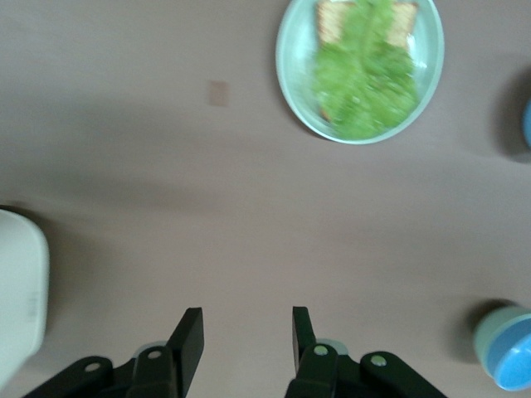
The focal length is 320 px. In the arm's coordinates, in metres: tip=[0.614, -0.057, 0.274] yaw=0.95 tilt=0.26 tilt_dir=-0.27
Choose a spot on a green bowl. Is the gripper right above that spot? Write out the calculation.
Green bowl: pixel (297, 43)
Where the gripper would land: (240, 181)
Offset right in the picture ≈ 0.073 m
Offset up in the picture ≈ 0.166 m
Picture right, in the arm's axes = (cos(yaw), sin(yaw)) = (cos(0.95), sin(0.95)) = (0.582, 0.813)
Picture up, in the arm's axes = (-sin(yaw), cos(yaw)) = (-0.813, 0.582)
Move = offset right × picture right + offset up × picture up = 0.073 × (0.582, 0.813) + 0.166 × (-0.813, 0.582) = (-0.092, 0.156) m
Goal = tip + move = (0.614, -0.057) + (-0.092, 0.156) = (0.522, 0.099) m
Length of the move = √((-0.092)² + 0.156²) = 0.181 m
Lined up (within 0.02 m)? 0.181 ≥ 0.02, so no
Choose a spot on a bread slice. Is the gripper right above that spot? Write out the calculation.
Bread slice: pixel (334, 24)
Where the gripper would land: (240, 181)
Offset right in the picture ≈ 0.114 m
Offset up in the picture ≈ 0.185 m
Picture right, in the arm's axes = (cos(yaw), sin(yaw)) = (cos(0.95), sin(0.95)) = (0.582, 0.813)
Picture up, in the arm's axes = (-sin(yaw), cos(yaw)) = (-0.813, 0.582)
Move = offset right × picture right + offset up × picture up = 0.114 × (0.582, 0.813) + 0.185 × (-0.813, 0.582) = (-0.084, 0.200) m
Goal = tip + move = (0.614, -0.057) + (-0.084, 0.200) = (0.530, 0.143) m
Length of the move = √((-0.084)² + 0.200²) = 0.217 m
Lined up (within 0.02 m)? 0.217 ≥ 0.02, so no
